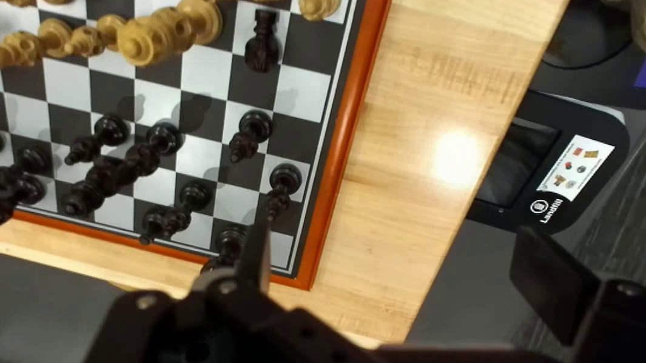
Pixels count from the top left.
From the viewpoint of this photo, pixel 377,332 is 20.1 in away.
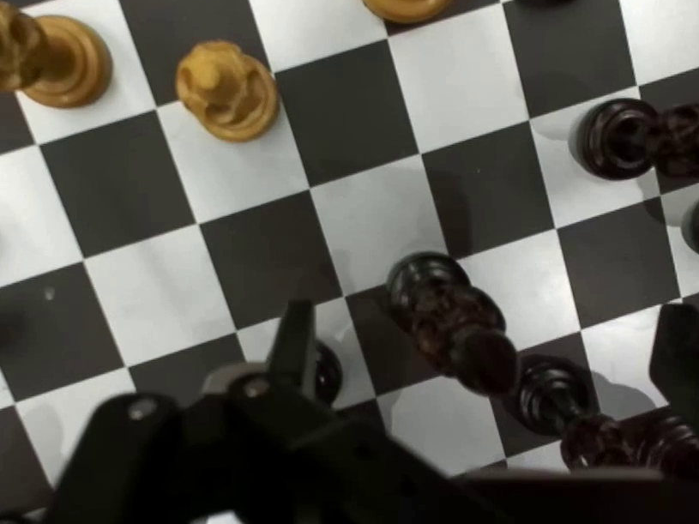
From the viewpoint of this photo, pixel 63,306 is 8.5 in away.
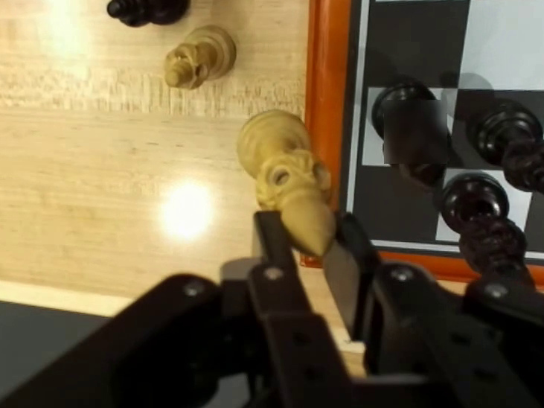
From the viewpoint of this photo, pixel 74,388 is 3.4 in away.
